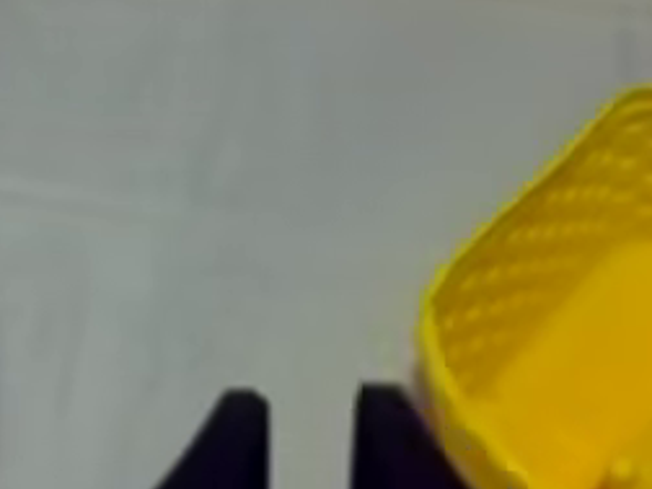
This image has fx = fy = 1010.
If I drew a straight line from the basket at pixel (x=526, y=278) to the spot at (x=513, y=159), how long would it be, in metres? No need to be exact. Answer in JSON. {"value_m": 0.11}
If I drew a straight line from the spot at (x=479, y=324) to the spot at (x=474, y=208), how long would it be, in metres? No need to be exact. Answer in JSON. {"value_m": 0.11}
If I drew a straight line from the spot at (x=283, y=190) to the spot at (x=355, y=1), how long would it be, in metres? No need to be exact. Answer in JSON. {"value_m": 0.14}
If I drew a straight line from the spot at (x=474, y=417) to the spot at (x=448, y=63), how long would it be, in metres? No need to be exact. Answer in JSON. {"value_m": 0.28}
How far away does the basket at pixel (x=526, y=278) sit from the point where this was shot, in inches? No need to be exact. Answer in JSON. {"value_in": 17}
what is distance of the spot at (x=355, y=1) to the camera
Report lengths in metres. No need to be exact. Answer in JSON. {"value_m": 0.59}
